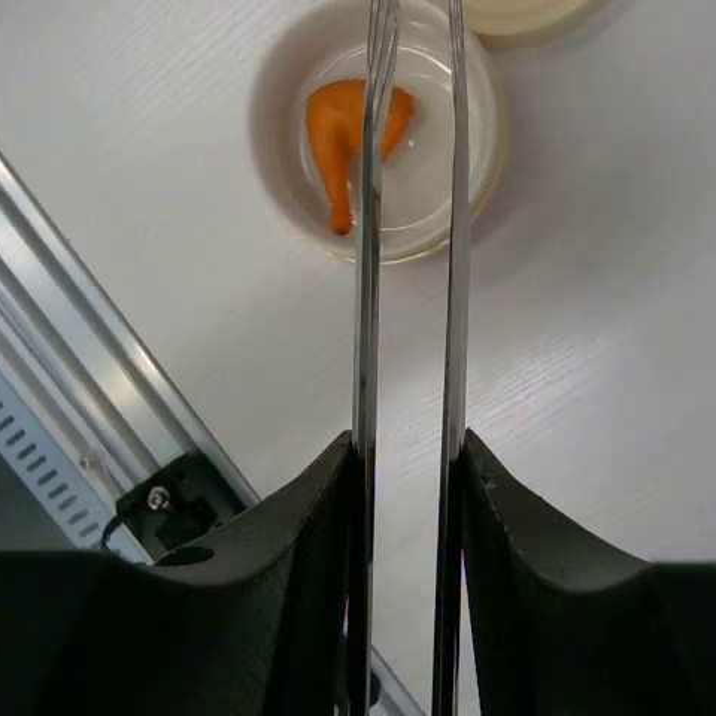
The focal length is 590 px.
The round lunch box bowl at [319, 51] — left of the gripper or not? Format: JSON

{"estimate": true}

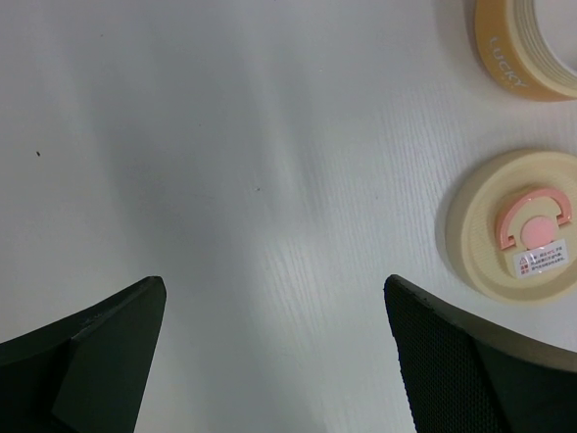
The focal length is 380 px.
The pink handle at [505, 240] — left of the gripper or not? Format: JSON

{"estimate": false}

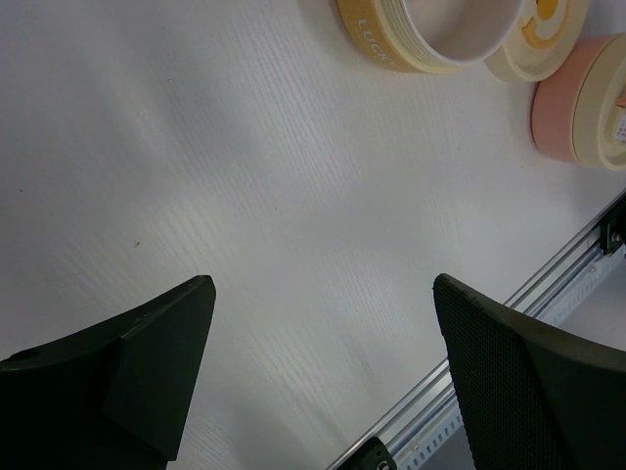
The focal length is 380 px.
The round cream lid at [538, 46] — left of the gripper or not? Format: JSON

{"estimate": false}

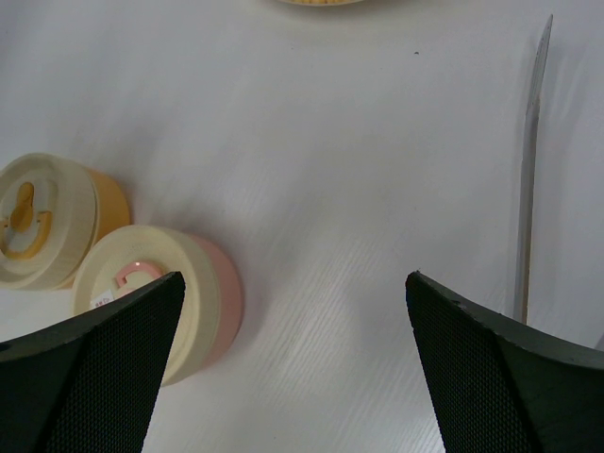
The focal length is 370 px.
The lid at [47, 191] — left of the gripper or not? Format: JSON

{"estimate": true}

